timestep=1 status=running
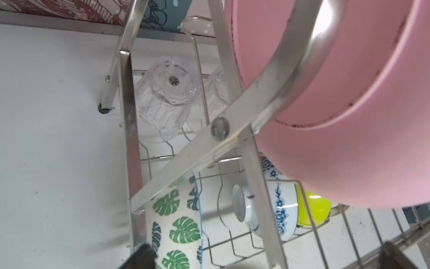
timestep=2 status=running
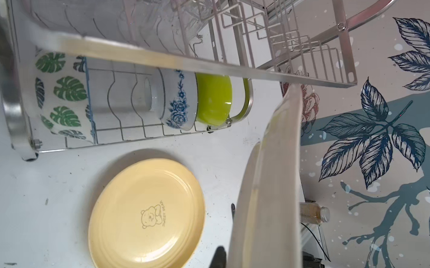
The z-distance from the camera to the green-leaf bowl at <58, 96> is 22 cm.
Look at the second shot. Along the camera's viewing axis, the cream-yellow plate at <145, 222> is 38 cm out.
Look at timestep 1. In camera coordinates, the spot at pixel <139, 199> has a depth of 24 cm.
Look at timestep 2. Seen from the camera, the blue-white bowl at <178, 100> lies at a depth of 30 cm.
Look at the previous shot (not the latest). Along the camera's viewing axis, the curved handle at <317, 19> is 8 cm out.
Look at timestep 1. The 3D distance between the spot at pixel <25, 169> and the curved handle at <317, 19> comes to 40 cm.
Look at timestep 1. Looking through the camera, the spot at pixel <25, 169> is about 38 cm away.
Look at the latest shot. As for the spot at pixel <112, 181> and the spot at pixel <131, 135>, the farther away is the spot at pixel <131, 135>.
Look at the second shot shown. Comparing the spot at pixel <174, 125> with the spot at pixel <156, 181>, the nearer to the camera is the spot at pixel <174, 125>.
